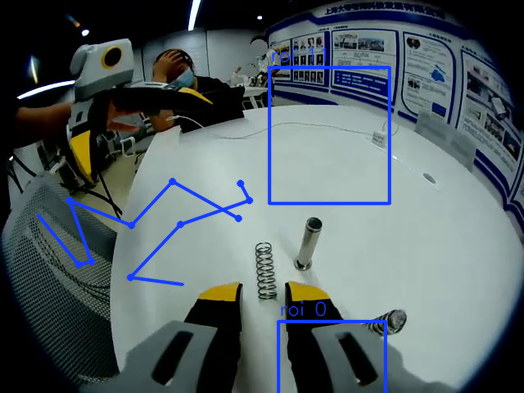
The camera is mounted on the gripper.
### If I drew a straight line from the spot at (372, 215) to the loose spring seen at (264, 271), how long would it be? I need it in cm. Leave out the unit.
15.3

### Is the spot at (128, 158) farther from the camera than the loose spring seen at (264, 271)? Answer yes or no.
Yes.

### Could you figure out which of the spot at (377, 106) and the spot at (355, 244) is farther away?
spot at (377, 106)

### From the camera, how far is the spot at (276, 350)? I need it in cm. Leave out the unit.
9.3

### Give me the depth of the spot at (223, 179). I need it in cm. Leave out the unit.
26.1

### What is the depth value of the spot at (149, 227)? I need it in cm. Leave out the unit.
18.9

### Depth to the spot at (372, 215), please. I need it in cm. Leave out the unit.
19.2

